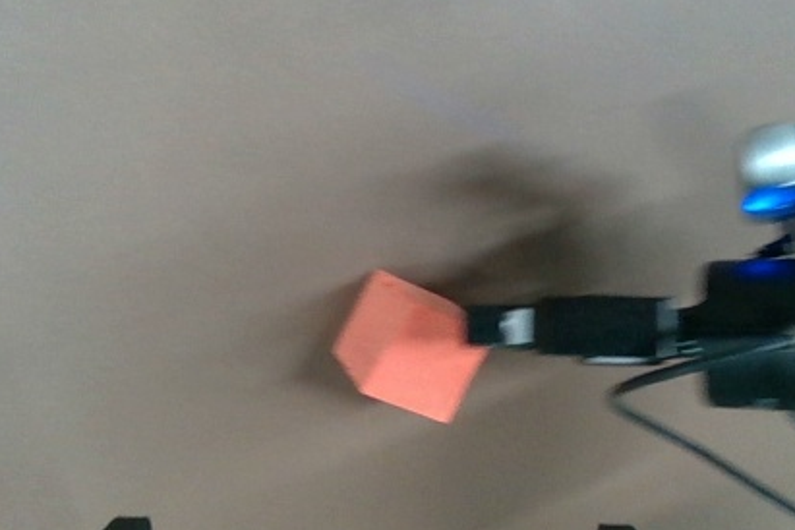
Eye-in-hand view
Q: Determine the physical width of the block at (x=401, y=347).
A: 3.2 inches
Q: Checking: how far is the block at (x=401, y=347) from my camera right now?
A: 16.4 inches
